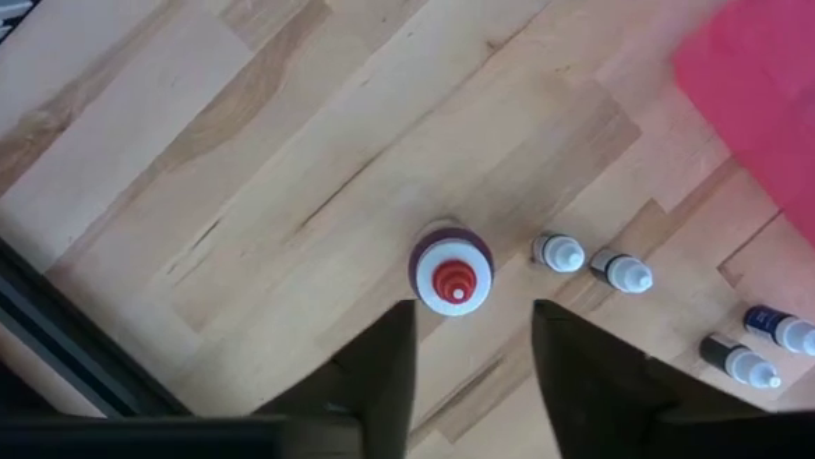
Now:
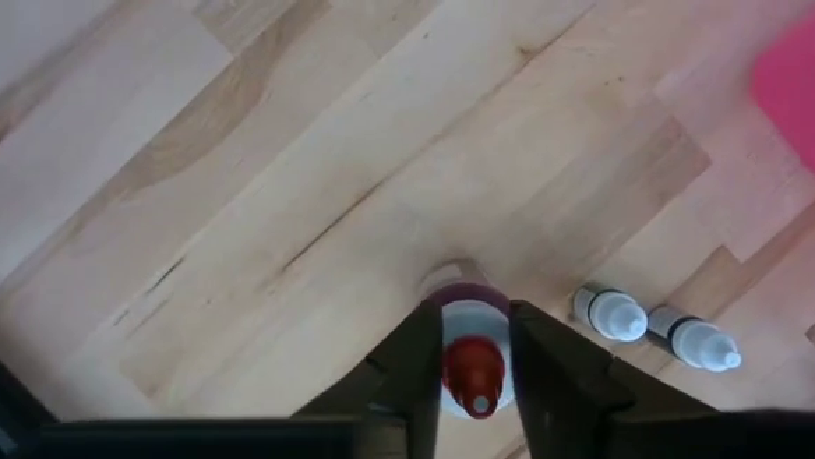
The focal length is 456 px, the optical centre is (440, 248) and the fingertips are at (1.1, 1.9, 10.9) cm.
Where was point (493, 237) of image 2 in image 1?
[469, 196]
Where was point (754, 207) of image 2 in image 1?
[676, 168]
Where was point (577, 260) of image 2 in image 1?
[535, 213]
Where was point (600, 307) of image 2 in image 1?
[551, 247]
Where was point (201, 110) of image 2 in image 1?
[229, 99]
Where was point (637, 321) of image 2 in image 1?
[574, 254]
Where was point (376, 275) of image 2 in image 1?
[376, 229]
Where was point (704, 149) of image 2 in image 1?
[635, 123]
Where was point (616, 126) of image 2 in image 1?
[565, 105]
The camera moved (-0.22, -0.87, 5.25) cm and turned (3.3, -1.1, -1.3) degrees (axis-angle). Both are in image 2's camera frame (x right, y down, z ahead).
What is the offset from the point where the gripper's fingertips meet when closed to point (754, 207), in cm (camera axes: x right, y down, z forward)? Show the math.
Match in image 1: (676, 168)
Lens distortion: small
With the camera's turn undone = (676, 168) rotated by (-3.3, 1.1, 1.3) degrees = (687, 200)
Parallax in x = 687 − 754 = -67 px
Pixels from centre = 687 − 440 = 247 px
Depth = (focal length × move right − pixels from centre × move ahead) ÷ parallax = (456 × (-0.22) − 247 × 5.25) ÷ (-67) = (-100.32 − 1296.75) ÷ (-67) = -1397.07 ÷ (-67) = 20.9 cm
Right of the camera ≈ 14.6 cm
Down from the camera ≈ -1.9 cm
From the fingertips = (right, down, depth) − fingertips = (14.6, -1.9, 20.9) − (1.1, 1.9, 10.9) = (13.5, -3.8, 10.0) cm
If I closed now, would that point be between the fingertips? no
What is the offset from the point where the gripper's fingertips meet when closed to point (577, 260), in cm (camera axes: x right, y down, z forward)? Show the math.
Match in image 1: (535, 213)
Lens distortion: small
With the camera's turn undone = (535, 213) rotated by (-3.3, 1.1, 1.3) degrees = (544, 242)
Parallax in x = 544 − 577 = -33 px
Pixels from centre = 544 − 440 = 104 px
Depth = (focal length × move right − pixels from centre × move ahead) ÷ parallax = (456 × (-0.22) − 104 × 5.25) ÷ (-33) = (-100.32 − 546) ÷ (-33) = -646.32 ÷ (-33) = 19.6 cm
Right of the camera = (x − centre x) × depth ÷ focal length = (577 − 440) × 19.6 ÷ 456 = 5.9 cm
Down from the camera = (y − centre y) × depth ÷ focal length = (260 − 248) × 19.6 ÷ 456 = 0.5 cm
From the fingertips = (right, down, depth) − fingertips = (5.9, 0.5, 19.6) − (1.1, 1.9, 10.9) = (4.8, -1.4, 8.7) cm
If I closed now, would that point be between the fingertips? no
